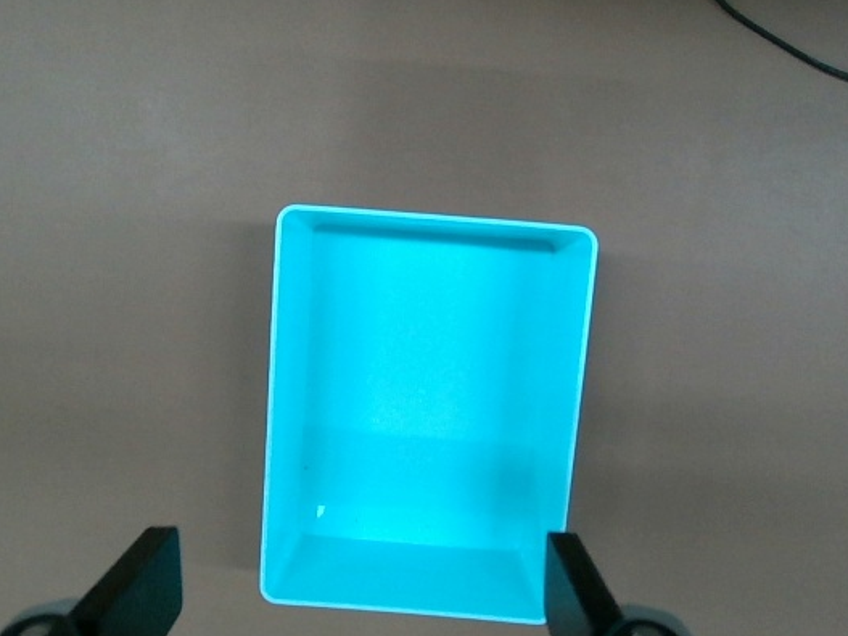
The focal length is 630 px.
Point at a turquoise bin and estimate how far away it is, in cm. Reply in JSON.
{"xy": [428, 338], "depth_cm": 57.9}
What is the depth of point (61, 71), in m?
0.560
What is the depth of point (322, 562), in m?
0.556
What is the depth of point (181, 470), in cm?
60.1
